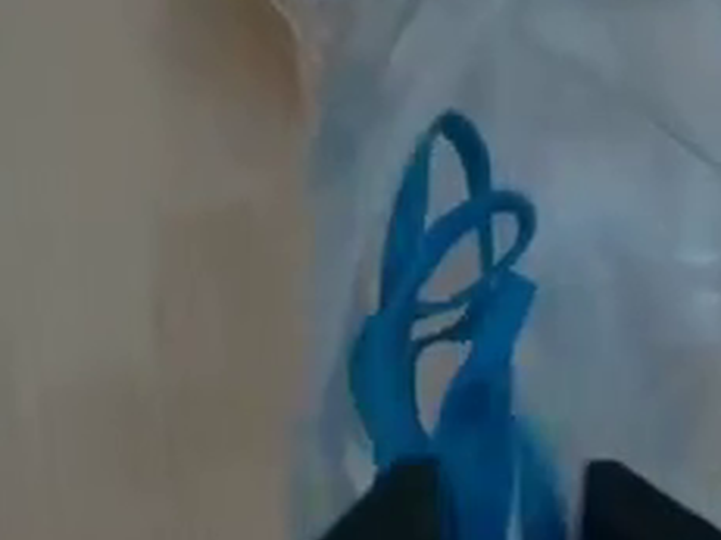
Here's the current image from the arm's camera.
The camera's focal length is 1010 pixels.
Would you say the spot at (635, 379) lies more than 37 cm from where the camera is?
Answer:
no
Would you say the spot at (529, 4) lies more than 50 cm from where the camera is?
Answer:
no
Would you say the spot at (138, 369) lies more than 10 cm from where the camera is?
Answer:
yes
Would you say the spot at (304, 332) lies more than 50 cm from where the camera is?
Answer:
no
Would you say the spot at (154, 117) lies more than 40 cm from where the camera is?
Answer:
no
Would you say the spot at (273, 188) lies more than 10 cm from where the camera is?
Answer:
yes
